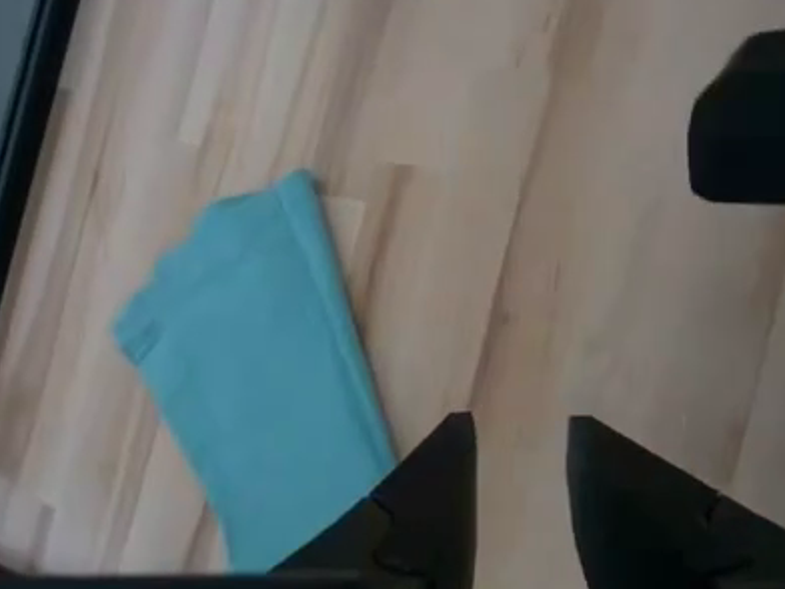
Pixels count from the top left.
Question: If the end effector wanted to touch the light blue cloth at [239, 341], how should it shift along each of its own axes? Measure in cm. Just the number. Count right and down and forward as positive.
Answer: -14.9, 8.2, 27.8

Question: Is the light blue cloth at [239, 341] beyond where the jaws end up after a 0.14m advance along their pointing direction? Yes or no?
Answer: yes

